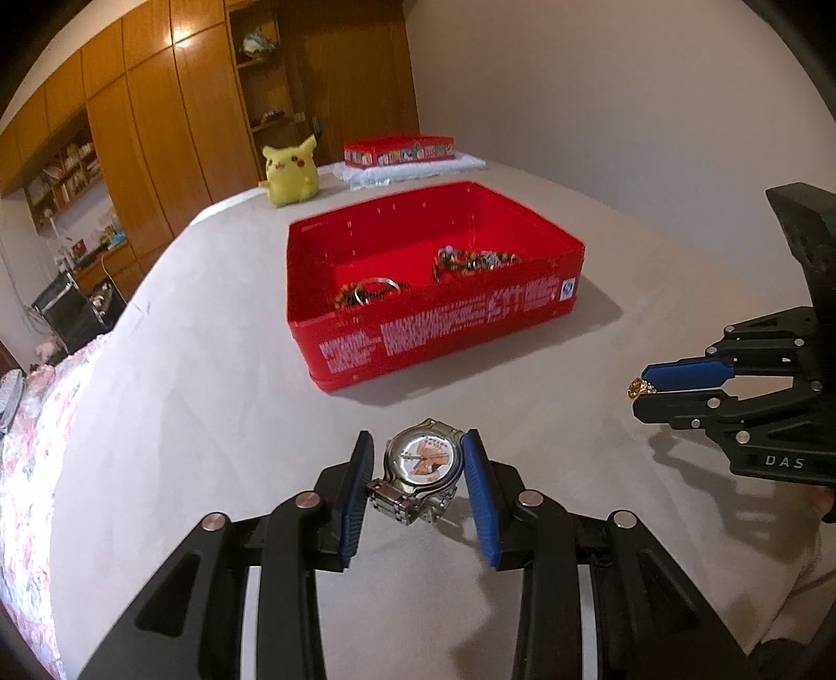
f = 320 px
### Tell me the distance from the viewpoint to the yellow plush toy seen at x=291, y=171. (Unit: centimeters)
58.1 cm.

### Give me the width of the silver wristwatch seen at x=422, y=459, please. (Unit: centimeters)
2.9 cm.

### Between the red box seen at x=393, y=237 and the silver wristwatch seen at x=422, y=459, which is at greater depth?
The red box.

